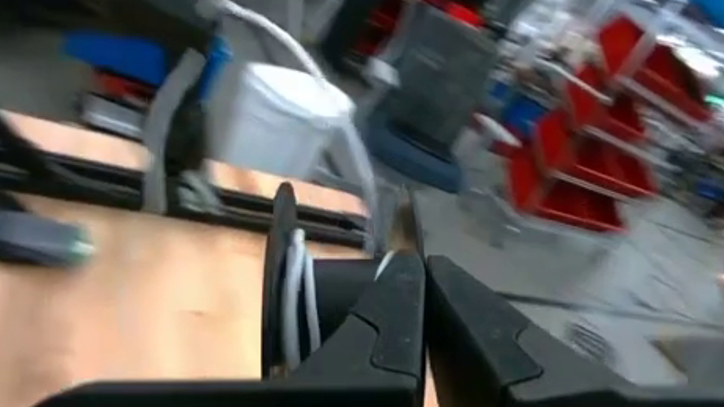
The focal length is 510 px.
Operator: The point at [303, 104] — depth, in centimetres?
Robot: 183.5 centimetres.
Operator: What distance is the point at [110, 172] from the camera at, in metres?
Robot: 0.697 metres.
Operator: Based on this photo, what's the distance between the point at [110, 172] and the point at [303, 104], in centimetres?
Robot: 118.9 centimetres.
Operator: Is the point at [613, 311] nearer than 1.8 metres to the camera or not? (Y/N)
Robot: N.
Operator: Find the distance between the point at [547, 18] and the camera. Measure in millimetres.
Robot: 3252 millimetres.
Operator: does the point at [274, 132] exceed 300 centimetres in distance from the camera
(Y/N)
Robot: N.
